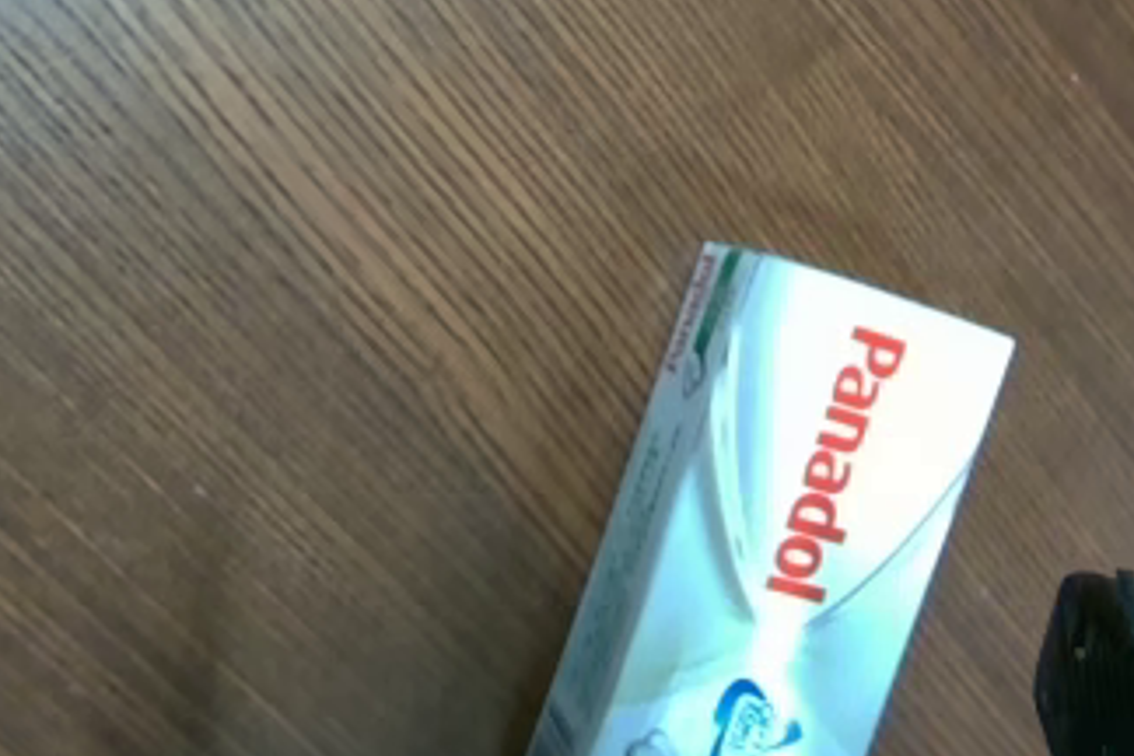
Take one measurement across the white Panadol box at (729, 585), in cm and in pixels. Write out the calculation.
True size: about 5.5 cm
Edges: (604, 542), (904, 647)
Size in pixels = sqrt((904 - 604)^2 + (647 - 542)^2) = 318 px
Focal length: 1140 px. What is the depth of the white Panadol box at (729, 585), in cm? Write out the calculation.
Depth = focal length * true size / size in pixels = 1140 * 5.5 / 318 = 19.7 cm
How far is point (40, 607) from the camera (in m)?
0.193
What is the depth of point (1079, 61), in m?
0.220
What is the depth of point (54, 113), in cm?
18.7
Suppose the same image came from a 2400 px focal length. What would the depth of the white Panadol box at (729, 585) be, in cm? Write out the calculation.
Depth = focal length * true size / size in pixels = 2400 * 5.5 / 318 = 41.5 cm
